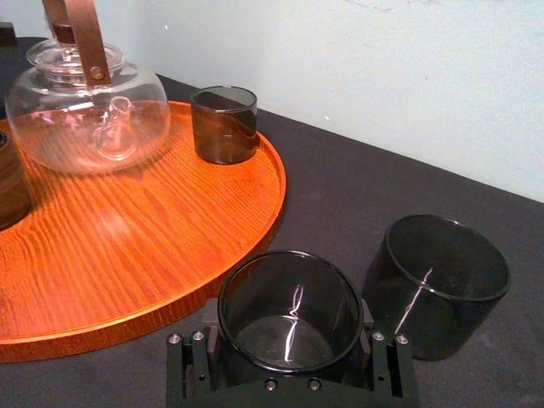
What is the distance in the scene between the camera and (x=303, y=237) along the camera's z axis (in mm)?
268

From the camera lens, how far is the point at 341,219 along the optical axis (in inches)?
11.37

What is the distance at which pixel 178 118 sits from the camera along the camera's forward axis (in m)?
0.422

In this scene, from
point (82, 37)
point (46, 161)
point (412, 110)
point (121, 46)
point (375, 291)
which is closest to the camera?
point (375, 291)

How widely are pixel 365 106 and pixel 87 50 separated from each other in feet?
0.948

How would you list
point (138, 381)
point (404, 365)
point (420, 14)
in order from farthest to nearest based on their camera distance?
point (420, 14) → point (138, 381) → point (404, 365)

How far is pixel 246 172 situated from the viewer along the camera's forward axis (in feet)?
1.090

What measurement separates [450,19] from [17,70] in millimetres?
631

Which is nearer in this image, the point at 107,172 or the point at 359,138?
the point at 107,172

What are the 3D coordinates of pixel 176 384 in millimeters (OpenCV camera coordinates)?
(-40, 72, 136)

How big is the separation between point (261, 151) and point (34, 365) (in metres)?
0.262

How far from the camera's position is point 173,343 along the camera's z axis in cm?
14.8

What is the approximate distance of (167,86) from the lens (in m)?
0.525

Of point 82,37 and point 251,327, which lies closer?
point 251,327

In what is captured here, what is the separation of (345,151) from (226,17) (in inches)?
9.78

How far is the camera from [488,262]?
0.187 metres

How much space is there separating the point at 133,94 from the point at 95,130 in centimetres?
4.7

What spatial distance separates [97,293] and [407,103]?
13.71 inches

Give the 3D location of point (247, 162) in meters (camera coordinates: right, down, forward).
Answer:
(-0.027, -0.048, 0.347)

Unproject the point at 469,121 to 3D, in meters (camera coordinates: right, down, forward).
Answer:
(0.202, -0.090, 0.342)

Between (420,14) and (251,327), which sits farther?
(420,14)

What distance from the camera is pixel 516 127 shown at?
322 mm

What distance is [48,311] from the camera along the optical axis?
0.199 meters
